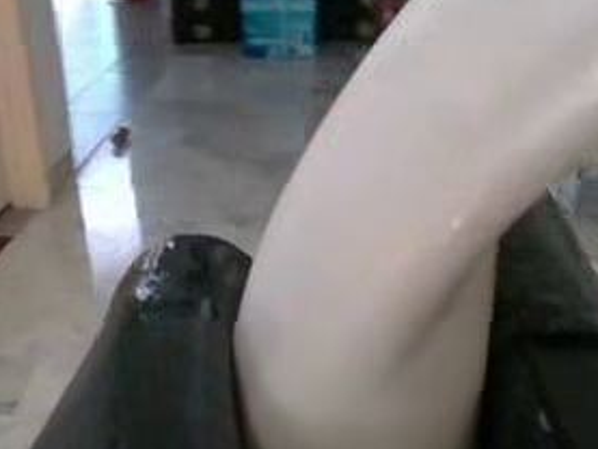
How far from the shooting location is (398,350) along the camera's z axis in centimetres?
6.2

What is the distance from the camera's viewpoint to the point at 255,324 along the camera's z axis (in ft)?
0.235

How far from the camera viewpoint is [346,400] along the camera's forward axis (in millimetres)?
64

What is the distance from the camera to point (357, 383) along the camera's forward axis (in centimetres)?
6.3

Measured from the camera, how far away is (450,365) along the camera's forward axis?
0.065 metres

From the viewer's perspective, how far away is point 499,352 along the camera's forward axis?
0.071m

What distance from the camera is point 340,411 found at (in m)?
0.064

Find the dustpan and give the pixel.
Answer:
(517, 93)

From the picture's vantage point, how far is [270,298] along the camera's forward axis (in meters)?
0.070
